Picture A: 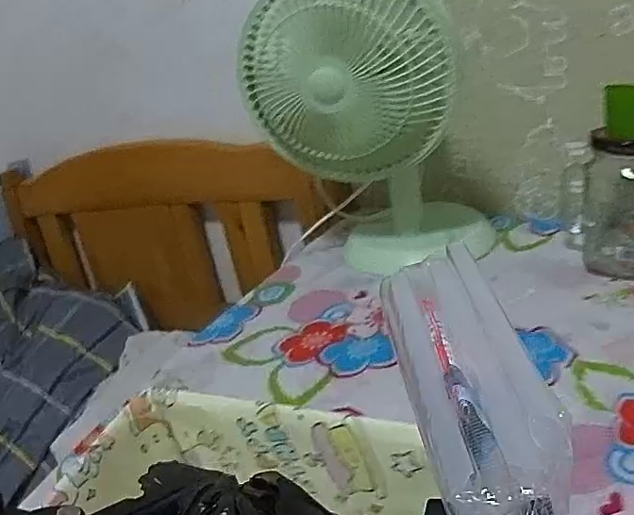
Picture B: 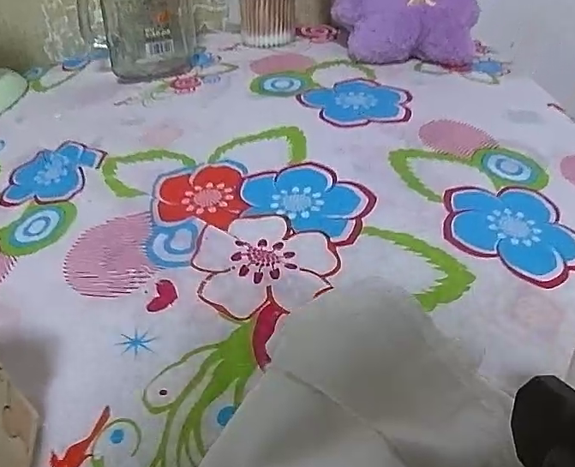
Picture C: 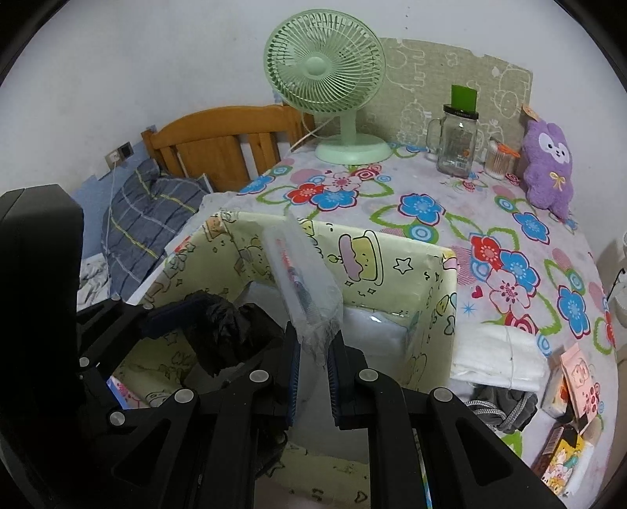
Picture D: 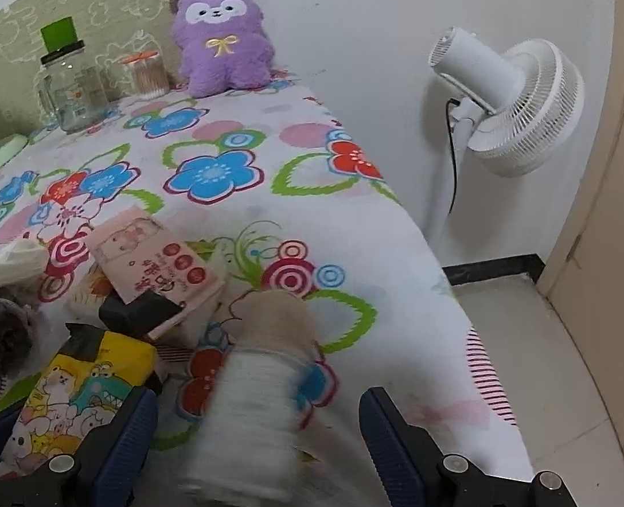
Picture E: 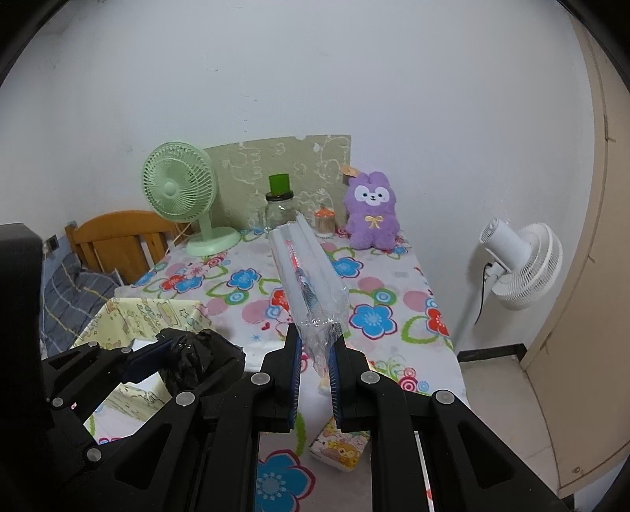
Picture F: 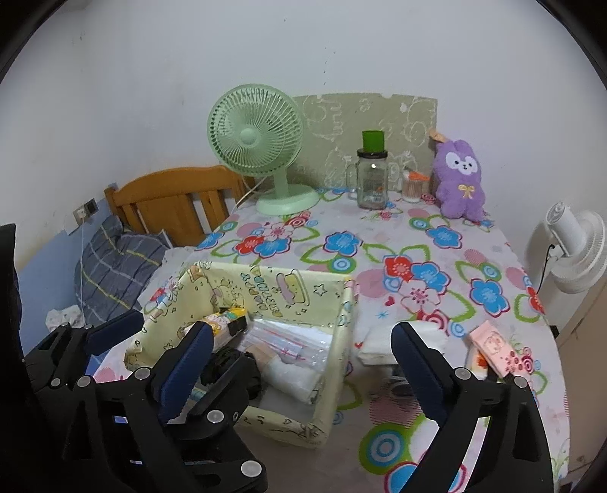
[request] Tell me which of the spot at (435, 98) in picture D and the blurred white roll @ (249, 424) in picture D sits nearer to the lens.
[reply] blurred white roll @ (249, 424) in picture D
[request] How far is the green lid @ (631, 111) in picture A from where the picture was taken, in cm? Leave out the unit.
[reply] 45.6
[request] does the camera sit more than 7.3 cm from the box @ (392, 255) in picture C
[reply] Yes
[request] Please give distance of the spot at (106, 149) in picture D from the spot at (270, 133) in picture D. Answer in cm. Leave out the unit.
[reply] 19.6
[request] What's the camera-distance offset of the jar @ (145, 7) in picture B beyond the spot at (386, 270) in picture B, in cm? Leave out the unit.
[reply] 18.0
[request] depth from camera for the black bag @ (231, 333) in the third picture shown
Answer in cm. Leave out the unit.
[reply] 12.8
